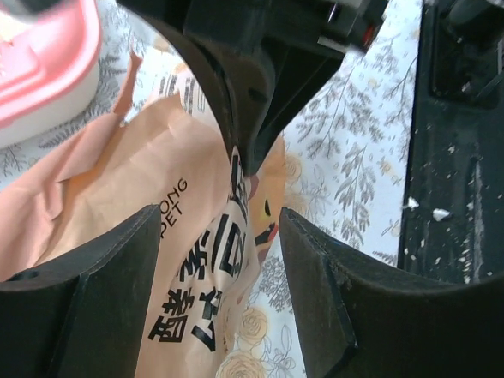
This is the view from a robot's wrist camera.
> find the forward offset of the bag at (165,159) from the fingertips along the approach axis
around 0.037 m
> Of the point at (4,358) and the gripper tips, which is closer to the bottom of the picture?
the point at (4,358)
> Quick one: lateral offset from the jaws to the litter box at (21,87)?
0.155 m left
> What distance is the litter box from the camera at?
around 0.255 m
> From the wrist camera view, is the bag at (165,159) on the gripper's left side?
yes
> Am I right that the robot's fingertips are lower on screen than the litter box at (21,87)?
yes
